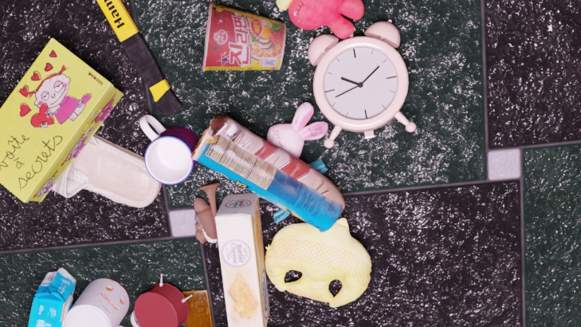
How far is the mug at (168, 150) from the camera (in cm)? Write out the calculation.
Edges: (155, 117), (155, 180)
True size ≈ 9.5 cm
Apparent size = 180 − 117 = 63 px
Focal length ≈ 730 px
Depth = focal length × true size ÷ apparent size = 730 × 9.5 ÷ 63 = 110.1 cm
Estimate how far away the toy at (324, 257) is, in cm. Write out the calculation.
Edges: (265, 262), (371, 262)
True size ≈ 16.7 cm
Apparent size = 371 − 265 = 106 px
Depth = focal length × true size ÷ apparent size = 730 × 16.7 ÷ 106 = 115.0 cm
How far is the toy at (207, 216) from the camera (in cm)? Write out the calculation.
Edges: (207, 184), (205, 242)
True size ≈ 9.2 cm
Apparent size = √((207 − 205)² + (242 − 184)²) = 58 px
Depth = focal length × true size ÷ apparent size = 730 × 9.2 ÷ 58 = 115.8 cm
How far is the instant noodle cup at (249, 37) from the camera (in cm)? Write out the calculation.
Edges: (205, 37), (285, 37)
True size ≈ 11.4 cm
Apparent size = 285 − 205 = 80 px
Depth = focal length × true size ÷ apparent size = 730 × 11.4 ÷ 80 = 104.0 cm
